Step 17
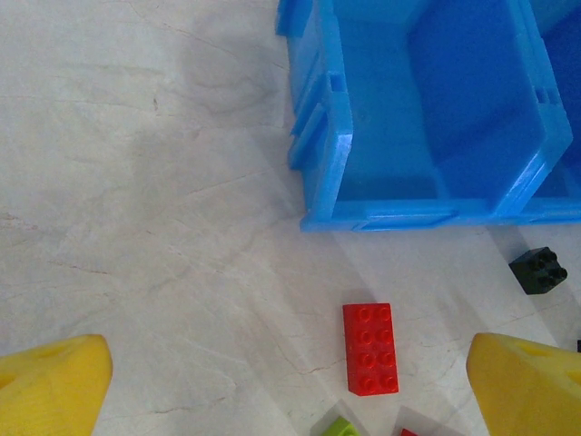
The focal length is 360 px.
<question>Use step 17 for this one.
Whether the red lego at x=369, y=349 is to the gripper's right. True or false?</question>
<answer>true</answer>
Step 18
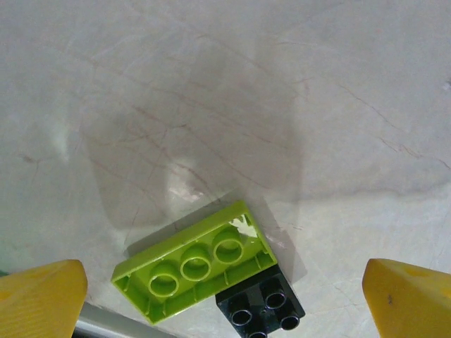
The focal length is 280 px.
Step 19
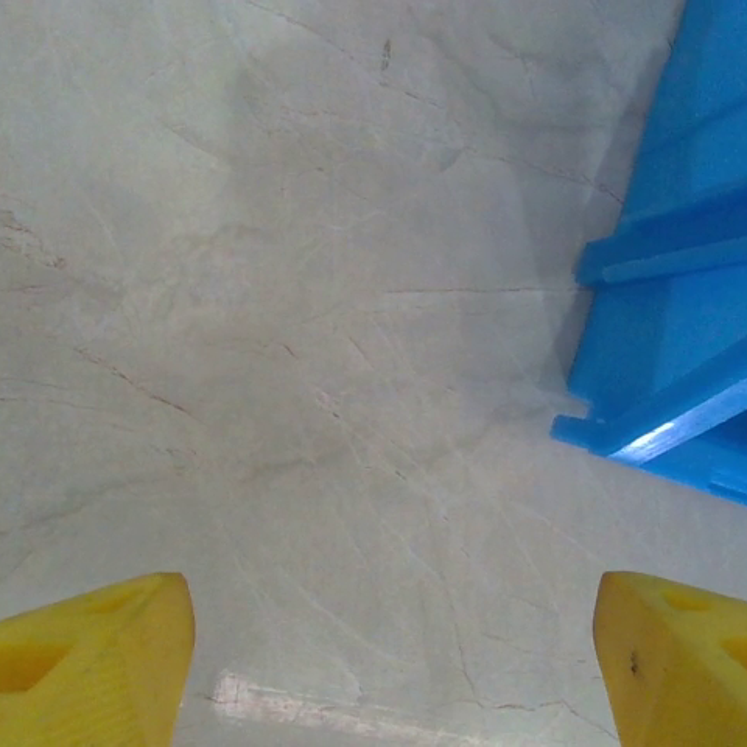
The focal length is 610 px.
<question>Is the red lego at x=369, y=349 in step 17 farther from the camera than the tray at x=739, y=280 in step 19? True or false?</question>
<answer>true</answer>
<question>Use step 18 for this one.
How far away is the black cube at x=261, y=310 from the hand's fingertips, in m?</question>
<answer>0.044 metres</answer>
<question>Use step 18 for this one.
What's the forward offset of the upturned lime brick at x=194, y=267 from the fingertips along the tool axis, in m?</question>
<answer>0.022 metres</answer>
